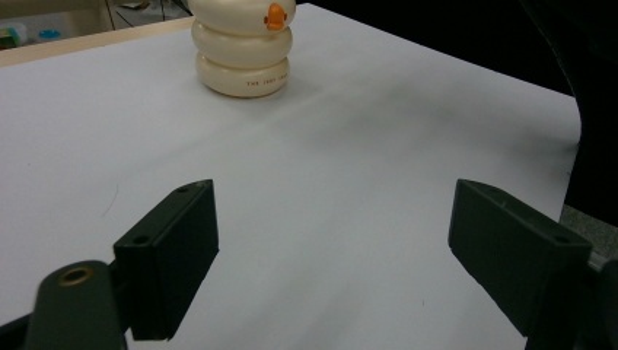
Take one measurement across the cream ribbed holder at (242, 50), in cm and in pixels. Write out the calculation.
Actual span ≈ 9.2 cm
Edges: (197, 48), (290, 48)
Apparent span = 290 - 197 = 93 px
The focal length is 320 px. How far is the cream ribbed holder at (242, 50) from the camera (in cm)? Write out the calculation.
Depth = focal length * actual span / apparent span = 320 * 9.2 / 93 = 31.7 cm
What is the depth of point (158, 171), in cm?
24.5
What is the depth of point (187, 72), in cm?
36.7
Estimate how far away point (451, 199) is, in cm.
26.6
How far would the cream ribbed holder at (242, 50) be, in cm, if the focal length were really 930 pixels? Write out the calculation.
Depth = focal length * actual span / apparent span = 930 * 9.2 / 93 = 92.0 cm
